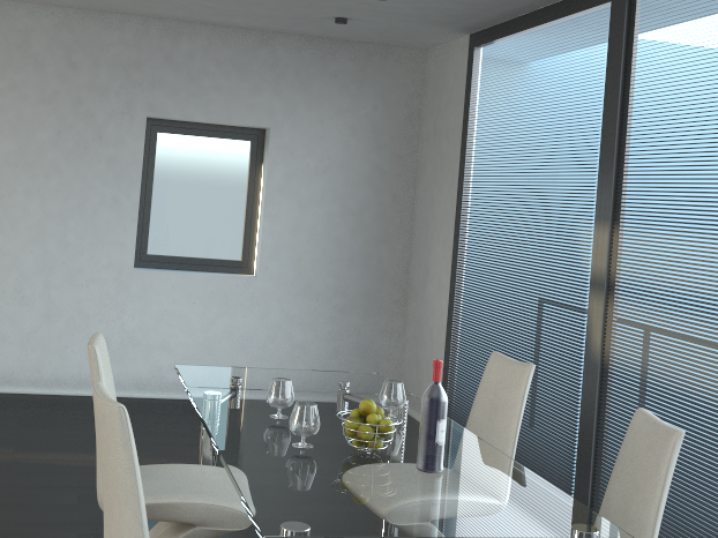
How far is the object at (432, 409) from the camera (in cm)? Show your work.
Endpoints: (438, 359), (429, 473)
Actual size ≈ 33.7 cm
Size in the image = √((438 − 429)² + (473 − 359)²) = 114 px
Focal length ≈ 1020 px
Depth = focal length × actual size / size in the image = 1020 × 33.7 / 114 = 301.5 cm
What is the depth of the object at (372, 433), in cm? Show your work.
Endpoints: (342, 429), (397, 429)
Actual size ≈ 17.1 cm
Size in the image = 397 − 342 = 55 px
Depth = focal length × actual size / size in the image = 1020 × 17.1 / 55 = 317.1 cm
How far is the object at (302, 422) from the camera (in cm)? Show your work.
Endpoints: (303, 402), (303, 449)
Actual size ≈ 14.7 cm
Size in the image = 449 − 402 = 47 px
Depth = focal length × actual size / size in the image = 1020 × 14.7 / 47 = 319.0 cm
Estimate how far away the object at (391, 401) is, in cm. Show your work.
Endpoints: (395, 380), (395, 422)
Actual size ≈ 15.4 cm
Size in the image = 422 − 380 = 42 px
Depth = focal length × actual size / size in the image = 1020 × 15.4 / 42 = 374.0 cm
